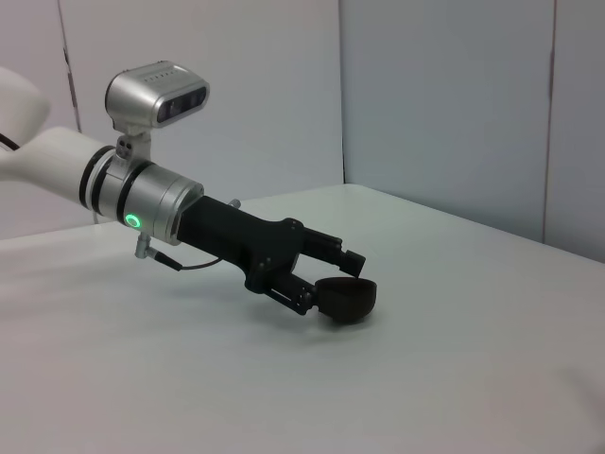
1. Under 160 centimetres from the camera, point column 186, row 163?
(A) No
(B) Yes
B
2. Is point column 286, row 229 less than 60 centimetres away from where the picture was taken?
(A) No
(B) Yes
B
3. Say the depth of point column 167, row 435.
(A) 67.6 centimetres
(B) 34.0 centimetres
B
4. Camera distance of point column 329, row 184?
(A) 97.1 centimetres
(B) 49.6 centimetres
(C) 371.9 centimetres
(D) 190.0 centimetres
A
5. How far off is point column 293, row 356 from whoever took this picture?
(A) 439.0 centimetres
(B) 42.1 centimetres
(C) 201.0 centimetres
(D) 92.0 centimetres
B
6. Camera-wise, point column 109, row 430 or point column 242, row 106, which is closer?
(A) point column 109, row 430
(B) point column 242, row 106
A
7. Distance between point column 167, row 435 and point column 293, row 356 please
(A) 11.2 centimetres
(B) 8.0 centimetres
A
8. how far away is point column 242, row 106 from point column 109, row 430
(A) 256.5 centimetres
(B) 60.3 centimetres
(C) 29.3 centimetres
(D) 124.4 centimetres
B
